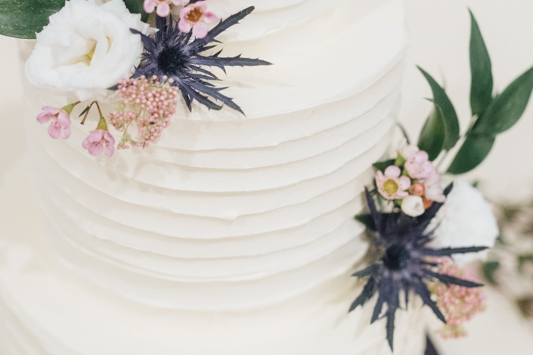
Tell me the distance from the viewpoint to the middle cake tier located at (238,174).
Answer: The camera is 32.7 inches from the middle cake tier located at (238,174).
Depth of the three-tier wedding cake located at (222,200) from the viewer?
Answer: Depth: 33.0 inches.
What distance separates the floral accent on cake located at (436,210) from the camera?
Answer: Maybe 34.6 inches.
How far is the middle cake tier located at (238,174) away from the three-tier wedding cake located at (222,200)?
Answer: I'd say 0.6 inches.
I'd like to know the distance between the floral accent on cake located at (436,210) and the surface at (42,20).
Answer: 9.5 inches or so.
